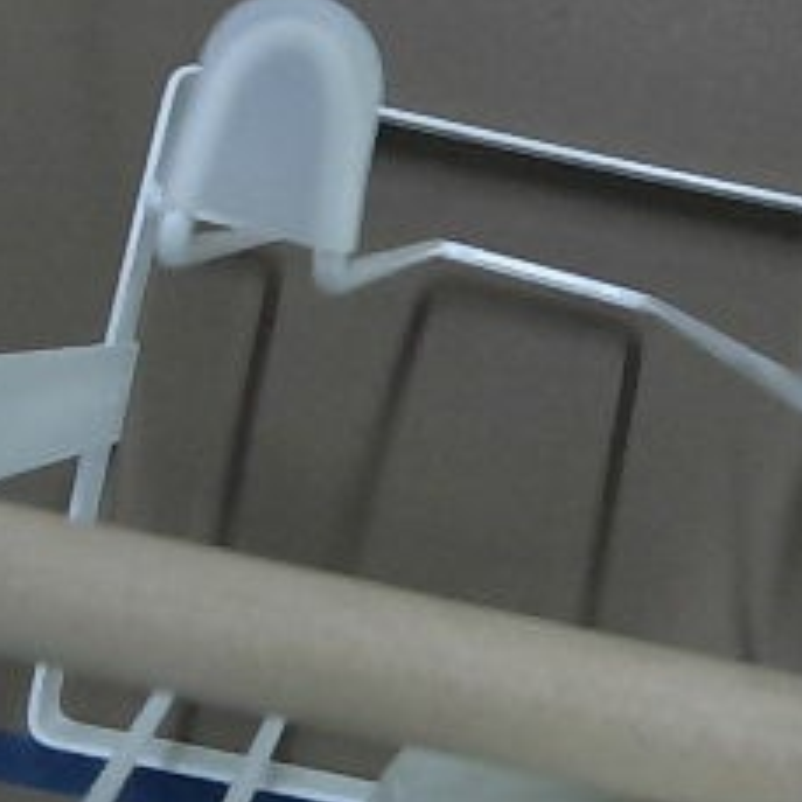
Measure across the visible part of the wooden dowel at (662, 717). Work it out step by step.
Actual size ≈ 1.3 cm
Edge pixels: (644, 801), (676, 654)
Size in pixels = √((676 − 644)² + (801 − 654)²) = 150 px
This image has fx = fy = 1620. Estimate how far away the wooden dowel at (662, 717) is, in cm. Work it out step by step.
Depth = focal length × actual size / size in pixels = 1620 × 1.3 / 150 = 14.0 cm
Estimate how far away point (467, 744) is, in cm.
14.8
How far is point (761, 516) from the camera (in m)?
0.317
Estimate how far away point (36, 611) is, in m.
0.148
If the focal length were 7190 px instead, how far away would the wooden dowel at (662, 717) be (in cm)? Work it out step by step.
Depth = focal length × actual size / size in pixels = 7190 × 1.3 / 150 = 62.3 cm
